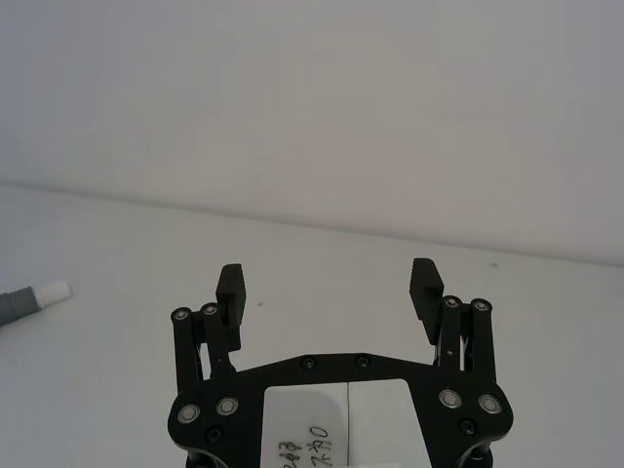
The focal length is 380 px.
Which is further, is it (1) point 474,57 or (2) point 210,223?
(2) point 210,223

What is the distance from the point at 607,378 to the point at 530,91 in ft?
0.881

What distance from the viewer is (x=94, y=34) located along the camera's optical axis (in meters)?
0.418

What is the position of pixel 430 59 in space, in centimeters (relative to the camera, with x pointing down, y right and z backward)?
(-17.0, 11.4, -37.1)

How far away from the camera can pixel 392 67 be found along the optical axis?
1.251 ft

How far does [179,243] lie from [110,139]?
17.4cm

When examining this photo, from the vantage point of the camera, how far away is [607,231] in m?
0.434

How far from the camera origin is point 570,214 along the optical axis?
43.1 cm

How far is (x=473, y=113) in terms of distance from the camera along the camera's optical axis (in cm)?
39.1

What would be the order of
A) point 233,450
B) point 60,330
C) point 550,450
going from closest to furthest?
point 233,450, point 550,450, point 60,330

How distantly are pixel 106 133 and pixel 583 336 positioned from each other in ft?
1.896

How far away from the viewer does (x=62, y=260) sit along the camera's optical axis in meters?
0.412

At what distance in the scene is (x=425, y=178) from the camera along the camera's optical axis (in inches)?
17.26

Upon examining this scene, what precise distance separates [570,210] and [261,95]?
369mm

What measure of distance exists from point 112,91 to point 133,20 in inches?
3.48

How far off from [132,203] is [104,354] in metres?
0.262

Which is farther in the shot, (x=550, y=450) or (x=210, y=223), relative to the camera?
(x=210, y=223)

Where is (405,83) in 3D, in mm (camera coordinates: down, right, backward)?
(-153, 93, -387)

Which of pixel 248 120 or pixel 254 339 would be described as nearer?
pixel 254 339

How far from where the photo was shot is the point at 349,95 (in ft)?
1.323

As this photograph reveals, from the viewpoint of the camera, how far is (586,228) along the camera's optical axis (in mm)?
436

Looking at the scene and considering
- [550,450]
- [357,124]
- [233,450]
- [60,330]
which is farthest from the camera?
[357,124]

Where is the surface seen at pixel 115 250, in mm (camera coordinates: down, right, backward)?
(18, -225, -431)
